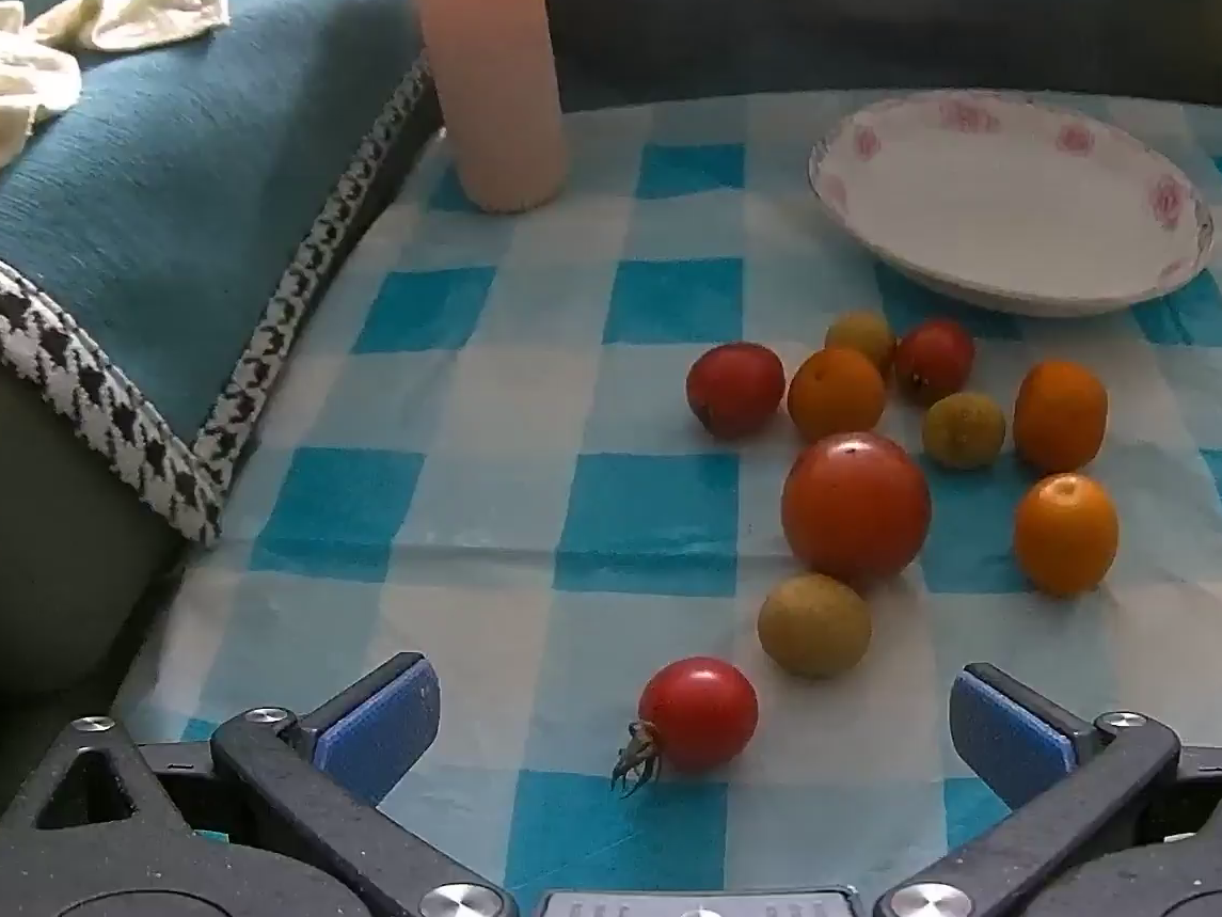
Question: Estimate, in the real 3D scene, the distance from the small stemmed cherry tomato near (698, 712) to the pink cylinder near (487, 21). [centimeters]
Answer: 29.2 cm

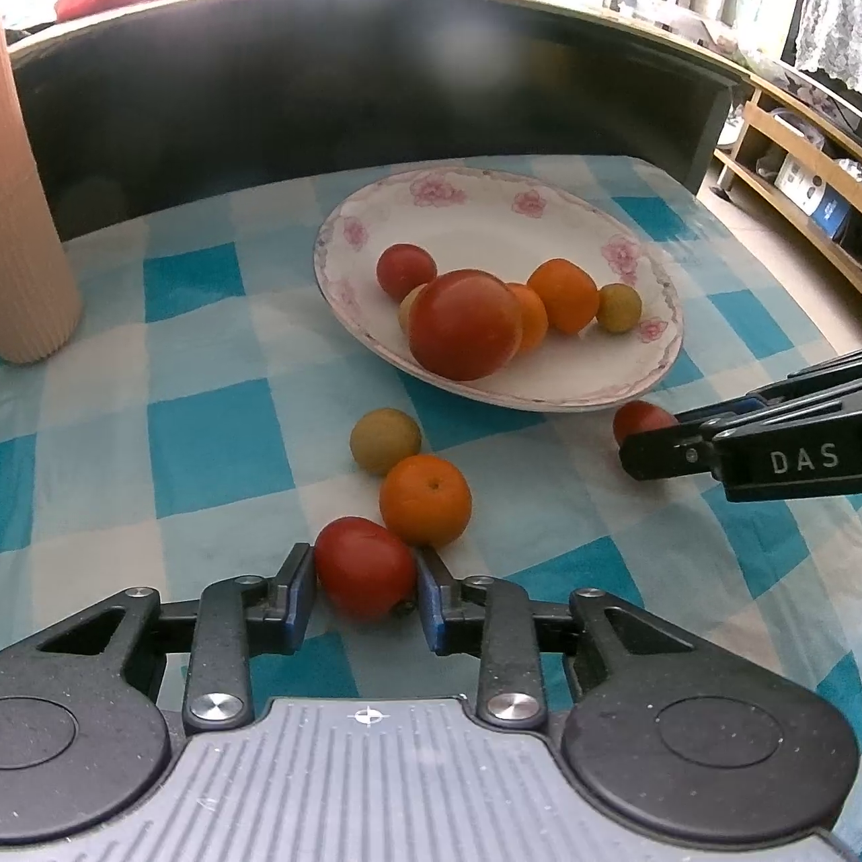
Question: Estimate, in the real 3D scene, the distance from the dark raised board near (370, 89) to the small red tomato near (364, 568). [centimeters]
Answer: 28.2 cm

